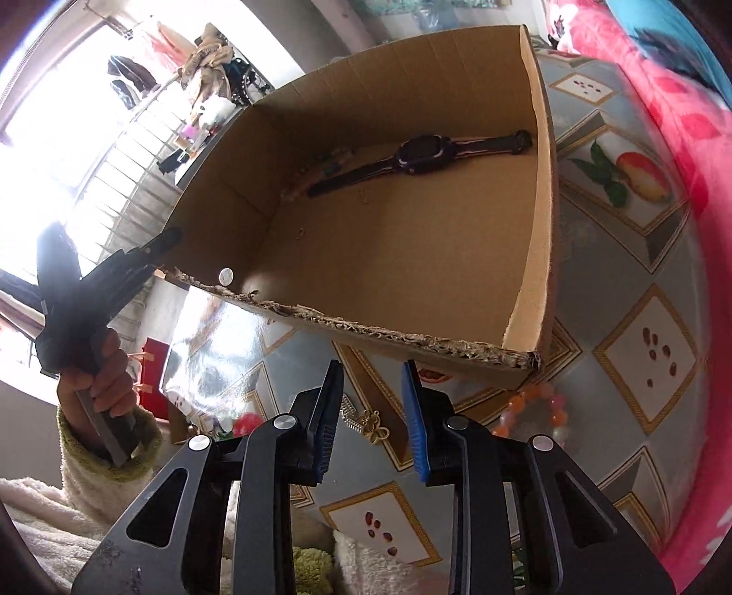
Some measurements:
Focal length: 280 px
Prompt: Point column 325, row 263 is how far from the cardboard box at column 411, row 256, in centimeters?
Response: 7.9 centimetres.

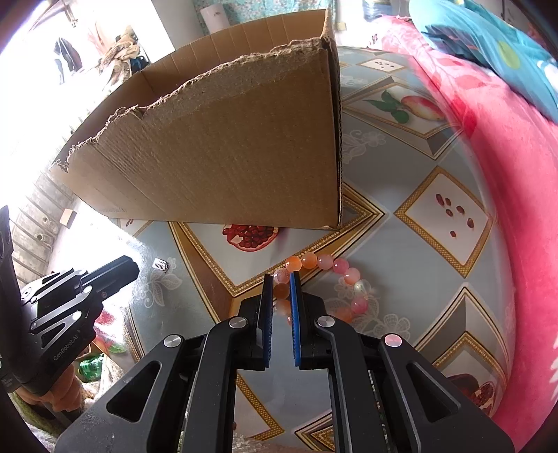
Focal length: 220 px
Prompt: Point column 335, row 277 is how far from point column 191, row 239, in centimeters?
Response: 11.5 centimetres.

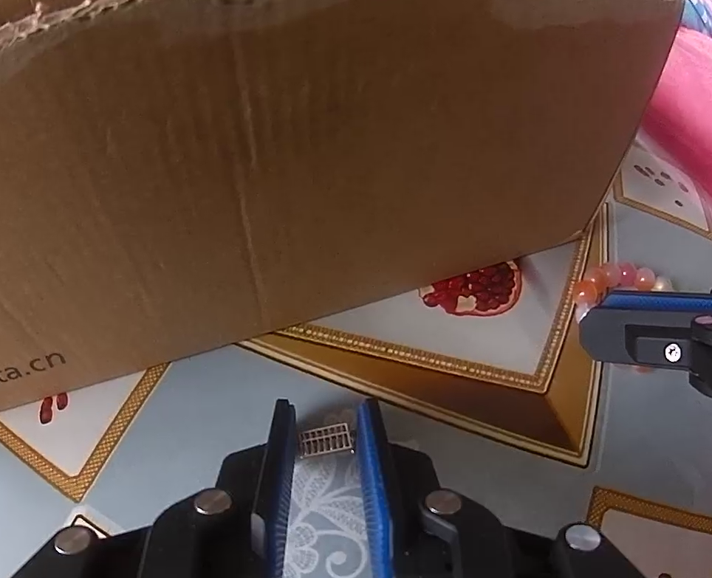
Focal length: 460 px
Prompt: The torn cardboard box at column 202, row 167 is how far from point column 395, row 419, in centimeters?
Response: 8.8 centimetres.

